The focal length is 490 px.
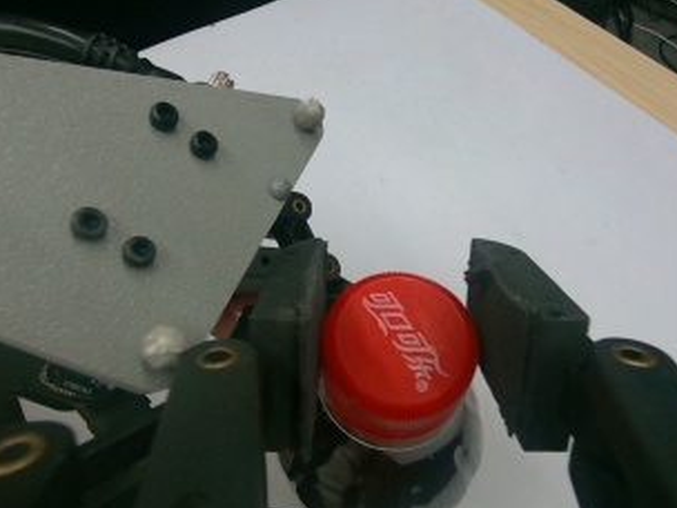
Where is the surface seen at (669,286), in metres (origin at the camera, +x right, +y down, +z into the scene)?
(0.216, 0.021, 0.307)

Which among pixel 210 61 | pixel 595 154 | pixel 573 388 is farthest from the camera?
pixel 210 61

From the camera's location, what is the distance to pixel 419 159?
0.37 metres

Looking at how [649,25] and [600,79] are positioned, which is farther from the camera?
[649,25]

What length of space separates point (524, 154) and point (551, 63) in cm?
12.2

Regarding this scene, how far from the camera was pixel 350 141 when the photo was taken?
1.250 ft

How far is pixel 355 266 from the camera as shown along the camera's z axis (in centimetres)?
32.0

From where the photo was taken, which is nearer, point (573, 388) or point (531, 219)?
point (573, 388)

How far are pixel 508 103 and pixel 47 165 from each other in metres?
0.41

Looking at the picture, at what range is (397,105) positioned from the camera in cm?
40.2

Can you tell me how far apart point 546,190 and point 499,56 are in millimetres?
157

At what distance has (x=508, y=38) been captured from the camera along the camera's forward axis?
44.9 centimetres

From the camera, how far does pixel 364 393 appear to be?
0.10 m

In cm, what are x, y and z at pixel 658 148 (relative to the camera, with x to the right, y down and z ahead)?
(25.4, -8.4, 37.2)

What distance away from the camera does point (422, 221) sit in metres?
0.34

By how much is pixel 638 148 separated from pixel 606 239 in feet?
0.33

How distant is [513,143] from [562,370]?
32.2 cm

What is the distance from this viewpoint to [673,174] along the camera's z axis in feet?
1.17

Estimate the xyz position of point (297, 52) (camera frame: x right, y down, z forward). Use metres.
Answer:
(-0.037, -0.184, 0.441)

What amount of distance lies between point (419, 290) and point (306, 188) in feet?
0.82

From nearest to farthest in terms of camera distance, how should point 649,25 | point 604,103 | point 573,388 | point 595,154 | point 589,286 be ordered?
point 573,388 → point 589,286 → point 595,154 → point 604,103 → point 649,25

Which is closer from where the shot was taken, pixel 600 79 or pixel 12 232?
pixel 12 232

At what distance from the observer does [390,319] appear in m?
0.11
